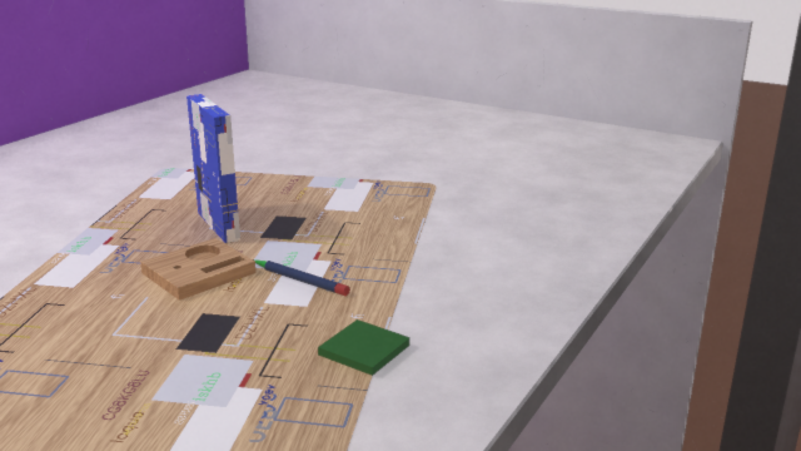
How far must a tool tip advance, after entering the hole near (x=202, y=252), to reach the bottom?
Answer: around 8 mm
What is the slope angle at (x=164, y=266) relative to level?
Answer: around 0°
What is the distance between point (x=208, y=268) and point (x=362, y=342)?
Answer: around 199 mm
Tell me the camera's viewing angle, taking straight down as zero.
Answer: around 67°
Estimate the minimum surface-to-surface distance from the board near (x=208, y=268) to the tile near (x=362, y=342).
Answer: around 145 mm
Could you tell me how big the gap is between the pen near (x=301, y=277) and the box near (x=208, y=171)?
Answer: around 59 mm
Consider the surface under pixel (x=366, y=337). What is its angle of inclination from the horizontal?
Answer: around 0°
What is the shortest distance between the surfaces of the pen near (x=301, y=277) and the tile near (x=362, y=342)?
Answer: around 54 mm
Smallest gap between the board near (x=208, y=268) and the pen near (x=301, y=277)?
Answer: around 6 mm
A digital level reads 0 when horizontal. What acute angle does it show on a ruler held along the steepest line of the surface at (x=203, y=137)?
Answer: around 90°
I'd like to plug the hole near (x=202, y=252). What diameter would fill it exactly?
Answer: around 34 mm
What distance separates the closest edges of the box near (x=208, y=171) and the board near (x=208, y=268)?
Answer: around 15 mm
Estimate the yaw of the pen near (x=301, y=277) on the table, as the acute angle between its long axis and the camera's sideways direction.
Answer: around 33°
